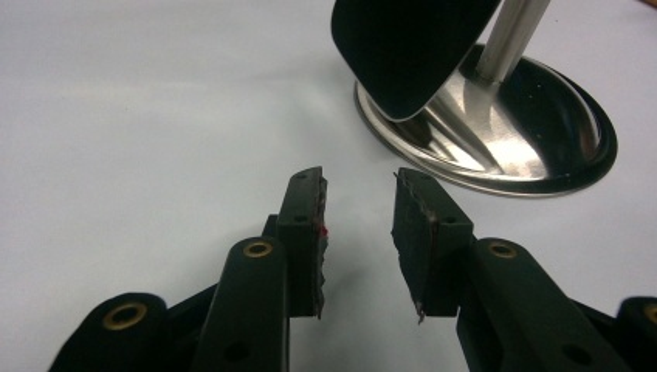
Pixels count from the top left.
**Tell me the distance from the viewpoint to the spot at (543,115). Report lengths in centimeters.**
Around 18.0cm.

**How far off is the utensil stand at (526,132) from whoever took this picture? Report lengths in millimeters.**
Depth: 173mm.

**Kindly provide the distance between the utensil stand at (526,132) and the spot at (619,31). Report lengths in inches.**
The distance is about 7.8in.

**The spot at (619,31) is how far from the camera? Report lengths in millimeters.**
Around 275mm.

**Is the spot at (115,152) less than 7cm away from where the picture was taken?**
no

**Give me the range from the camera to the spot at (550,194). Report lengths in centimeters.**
It's about 15.4cm away.

